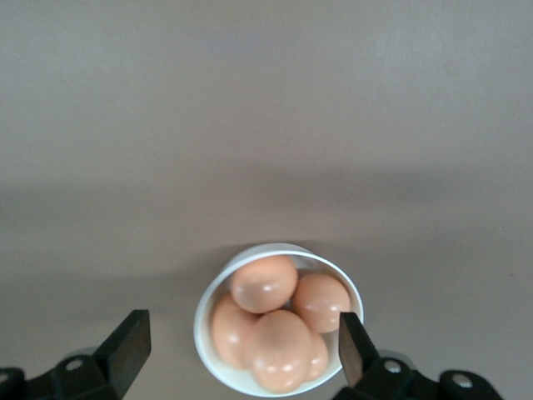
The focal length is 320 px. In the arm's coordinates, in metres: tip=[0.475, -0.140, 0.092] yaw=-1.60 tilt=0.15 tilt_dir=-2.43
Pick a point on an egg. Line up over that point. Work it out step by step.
Egg: at (263, 285)
Where the gripper would land: (243, 277)
Gap right in the picture ~ 0.012 m
Gap up in the picture ~ -0.006 m
Picture right, in the arm's axes = (cos(yaw), sin(yaw)) = (cos(-1.60), sin(-1.60)) = (-0.029, -1.000)
Picture up, in the arm's axes = (-sin(yaw), cos(yaw)) = (1.000, -0.029)
Move = gap right * picture right + gap up * picture up = 0.012 * (-0.029, -1.000) + (-0.006) * (1.000, -0.029) = (-0.006, -0.012) m
Goal = tip + move = (0.475, -0.140) + (-0.006, -0.012) = (0.469, -0.152) m
Length of the move = sqrt((-0.006)**2 + (-0.012)**2) = 0.013 m
Lined up already (within 0.02 m)? 0.013 < 0.02, so yes
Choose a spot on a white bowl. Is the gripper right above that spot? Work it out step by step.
White bowl: at (241, 381)
Where the gripper would land: (243, 277)
Gap right in the picture ~ -0.003 m
Gap up in the picture ~ -0.090 m
Picture right, in the arm's axes = (cos(yaw), sin(yaw)) = (cos(-1.60), sin(-1.60)) = (-0.029, -1.000)
Picture up, in the arm's axes = (-sin(yaw), cos(yaw)) = (1.000, -0.029)
Move = gap right * picture right + gap up * picture up = -0.003 * (-0.029, -1.000) + (-0.090) * (1.000, -0.029) = (-0.090, 0.006) m
Goal = tip + move = (0.475, -0.140) + (-0.090, 0.006) = (0.385, -0.134) m
Length of the move = sqrt((-0.090)**2 + 0.006**2) = 0.090 m
Lined up (within 0.02 m)? 0.090 >= 0.02, so no
